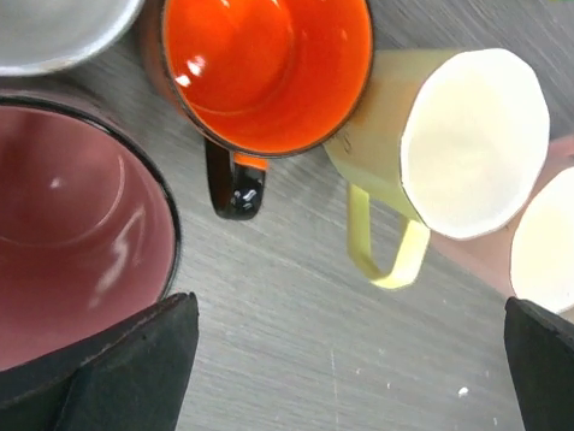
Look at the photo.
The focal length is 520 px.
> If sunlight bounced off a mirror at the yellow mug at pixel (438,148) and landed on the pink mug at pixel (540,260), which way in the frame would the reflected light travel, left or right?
right
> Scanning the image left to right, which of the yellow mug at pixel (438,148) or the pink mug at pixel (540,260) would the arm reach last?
the pink mug
